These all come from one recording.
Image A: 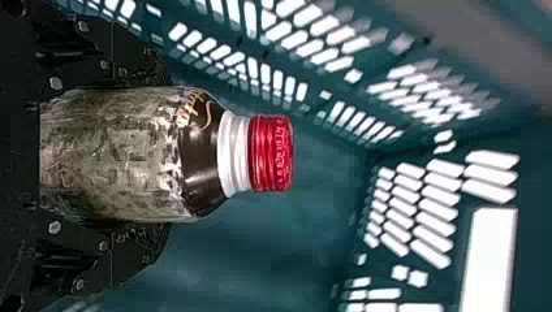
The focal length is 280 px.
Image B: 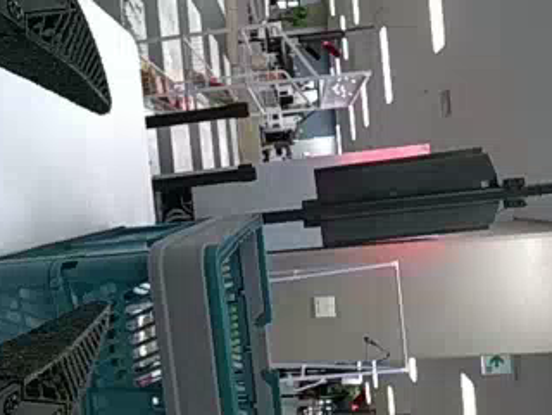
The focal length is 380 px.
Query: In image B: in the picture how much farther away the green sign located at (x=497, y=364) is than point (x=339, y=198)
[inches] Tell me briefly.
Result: The gap is 63.7 inches.
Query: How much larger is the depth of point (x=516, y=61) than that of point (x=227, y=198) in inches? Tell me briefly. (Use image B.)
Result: It's 16.8 inches farther away.
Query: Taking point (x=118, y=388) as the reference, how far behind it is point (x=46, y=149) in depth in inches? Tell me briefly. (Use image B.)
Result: Just about 6.3 inches.
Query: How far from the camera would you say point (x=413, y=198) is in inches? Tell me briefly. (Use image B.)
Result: Roughly 58.8 inches.
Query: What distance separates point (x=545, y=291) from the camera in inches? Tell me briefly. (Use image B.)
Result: 86.4 inches or so.
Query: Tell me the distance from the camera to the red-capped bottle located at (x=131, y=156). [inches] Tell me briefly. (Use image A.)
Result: Roughly 5.0 inches.
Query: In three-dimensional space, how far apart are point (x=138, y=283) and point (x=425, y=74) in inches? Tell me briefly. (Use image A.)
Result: I get 13.2 inches.
